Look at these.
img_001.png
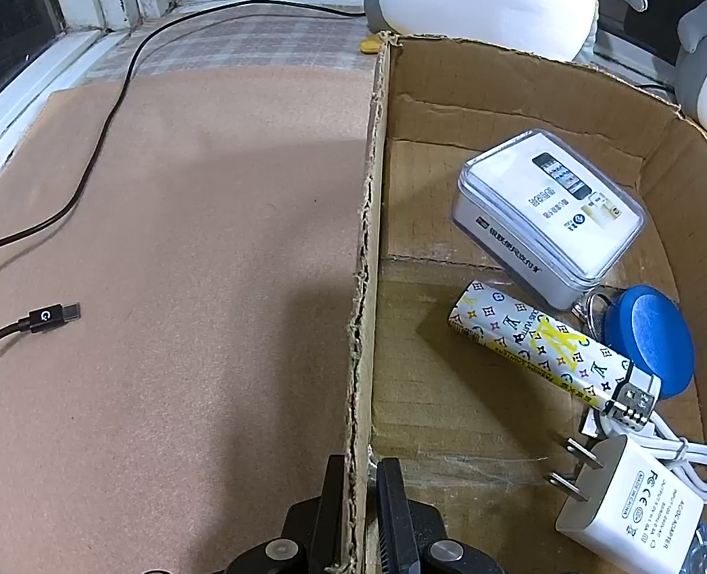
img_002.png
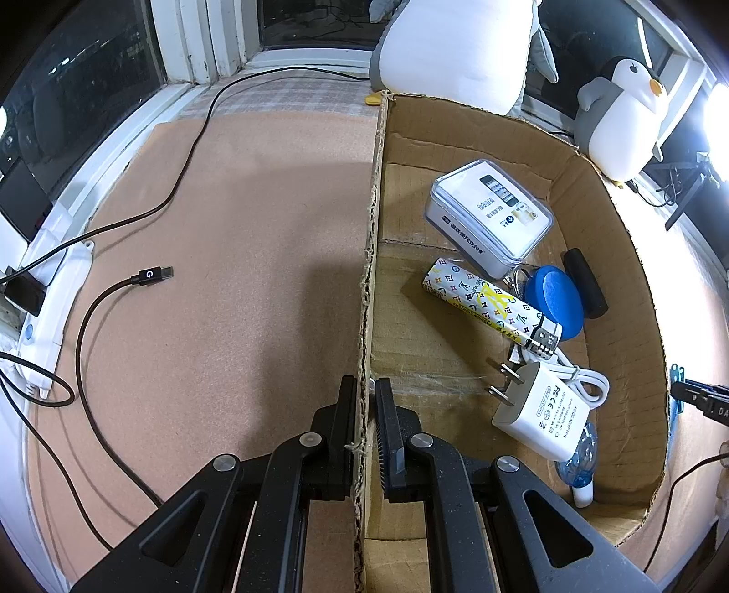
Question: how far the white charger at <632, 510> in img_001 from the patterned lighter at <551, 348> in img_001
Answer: 0.062 meters

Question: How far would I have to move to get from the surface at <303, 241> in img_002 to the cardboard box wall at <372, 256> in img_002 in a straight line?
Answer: 0.085 meters

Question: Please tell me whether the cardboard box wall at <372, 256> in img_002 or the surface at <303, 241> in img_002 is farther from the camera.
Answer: the surface at <303, 241> in img_002

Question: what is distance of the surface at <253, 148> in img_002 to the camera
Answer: 0.202 meters

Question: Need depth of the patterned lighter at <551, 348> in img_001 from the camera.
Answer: 0.131 meters

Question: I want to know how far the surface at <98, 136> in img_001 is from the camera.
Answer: 0.228 meters

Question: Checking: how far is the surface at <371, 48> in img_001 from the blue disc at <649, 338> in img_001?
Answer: 0.264 meters

